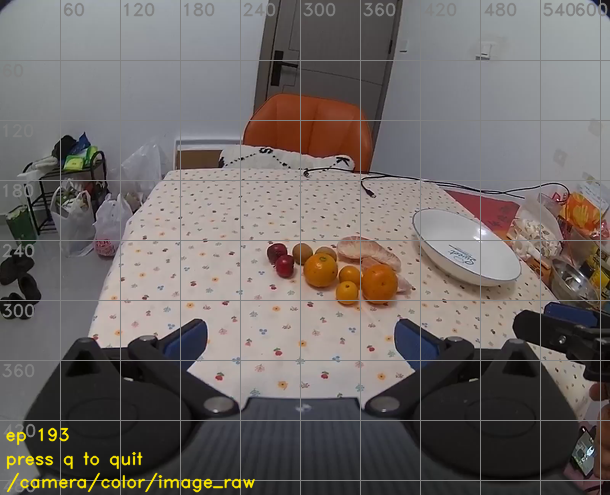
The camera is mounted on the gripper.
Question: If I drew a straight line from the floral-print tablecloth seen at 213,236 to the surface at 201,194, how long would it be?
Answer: Roughly 0.144 metres.

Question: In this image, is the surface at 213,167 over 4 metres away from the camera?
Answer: No.

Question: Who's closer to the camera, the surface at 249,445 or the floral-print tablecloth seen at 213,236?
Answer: The surface at 249,445.

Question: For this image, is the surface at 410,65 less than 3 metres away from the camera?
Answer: Yes.

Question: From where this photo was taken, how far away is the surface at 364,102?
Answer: Roughly 1.677 metres.

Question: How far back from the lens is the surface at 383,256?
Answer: Roughly 0.362 metres.

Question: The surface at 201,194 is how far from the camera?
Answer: Roughly 0.470 metres.

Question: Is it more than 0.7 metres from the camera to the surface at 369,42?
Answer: Yes.

